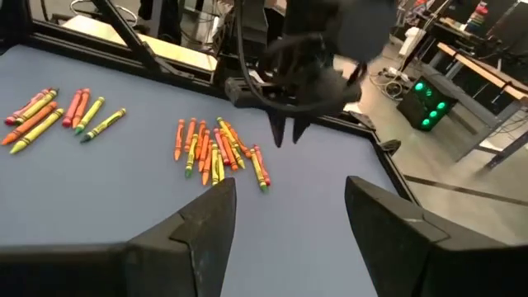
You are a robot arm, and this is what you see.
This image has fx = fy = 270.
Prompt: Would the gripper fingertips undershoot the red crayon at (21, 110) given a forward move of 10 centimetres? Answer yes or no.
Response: yes

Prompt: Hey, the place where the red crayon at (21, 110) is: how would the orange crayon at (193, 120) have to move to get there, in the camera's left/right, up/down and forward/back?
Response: left: 19.5 centimetres, up: 0.1 centimetres, back: 11.6 centimetres

